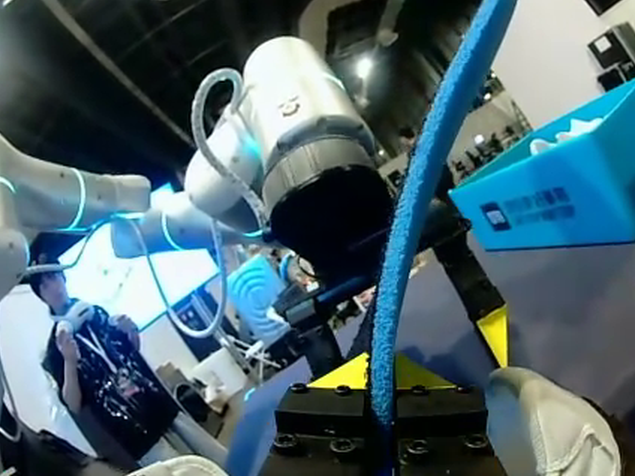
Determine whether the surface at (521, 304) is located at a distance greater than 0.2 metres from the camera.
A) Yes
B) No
A)
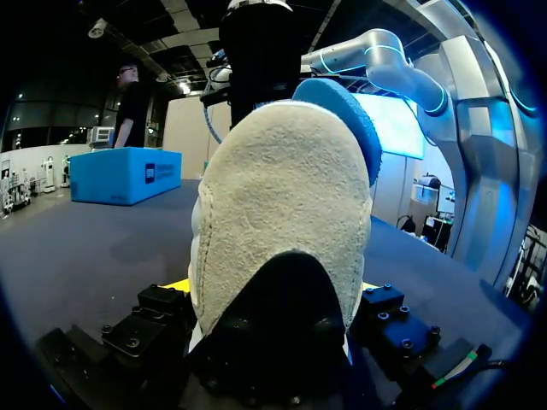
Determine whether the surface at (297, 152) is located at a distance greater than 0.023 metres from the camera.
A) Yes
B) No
A)
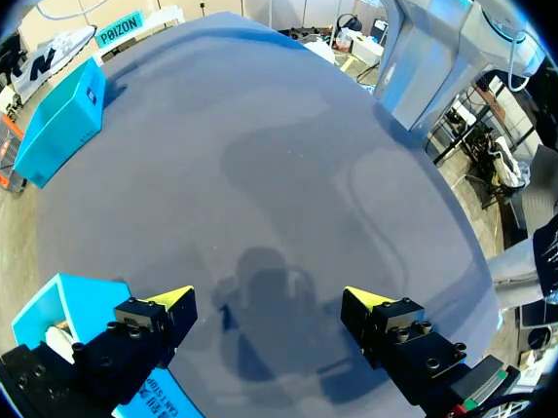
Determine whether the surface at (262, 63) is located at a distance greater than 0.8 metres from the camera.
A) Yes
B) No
B)
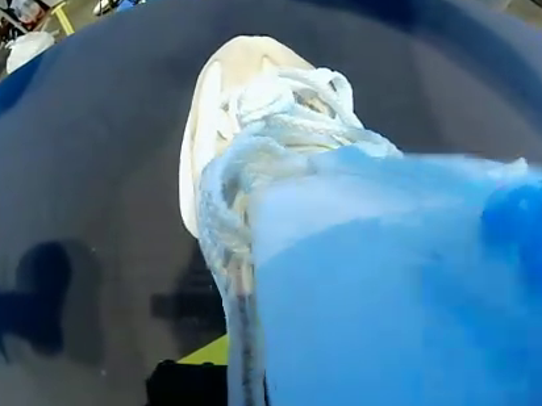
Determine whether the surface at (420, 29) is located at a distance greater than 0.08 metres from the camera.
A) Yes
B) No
A)
